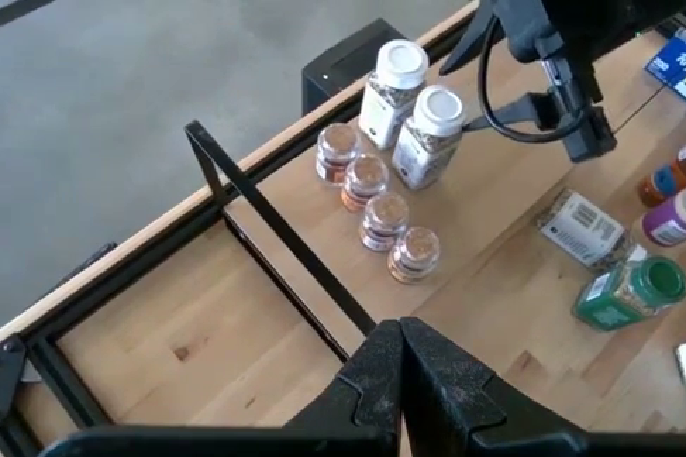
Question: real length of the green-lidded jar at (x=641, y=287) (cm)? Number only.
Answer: 10.8

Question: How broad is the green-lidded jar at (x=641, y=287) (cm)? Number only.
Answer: 5.1

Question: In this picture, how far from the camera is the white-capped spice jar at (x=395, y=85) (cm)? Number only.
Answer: 39.8

